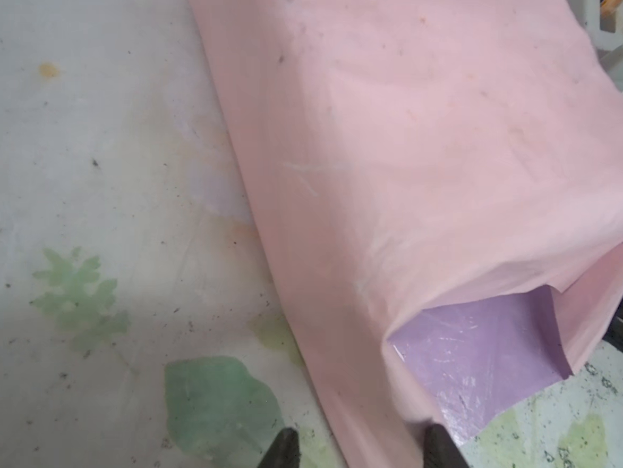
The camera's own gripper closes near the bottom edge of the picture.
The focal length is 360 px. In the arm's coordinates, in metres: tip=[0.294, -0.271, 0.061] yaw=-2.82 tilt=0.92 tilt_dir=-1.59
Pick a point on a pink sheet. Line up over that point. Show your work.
Pink sheet: at (452, 166)
Where the gripper would land: (308, 436)
Gap right in the picture ≈ 0.009 m
Gap up in the picture ≈ 0.062 m
Picture right, in the arm's axes = (cos(yaw), sin(yaw)) = (cos(-2.82), sin(-2.82)) = (-0.949, -0.316)
Picture up, in the arm's axes = (-sin(yaw), cos(yaw)) = (0.316, -0.949)
Move = gap right × picture right + gap up × picture up = 0.009 × (-0.949, -0.316) + 0.062 × (0.316, -0.949) = (0.011, -0.062) m
Goal = tip + move = (0.294, -0.271) + (0.011, -0.062) = (0.305, -0.333) m
Distance to move = √(0.011² + (-0.062)²) = 0.063 m
Lined up already (within 0.02 m)? 0.063 ≥ 0.02, so no
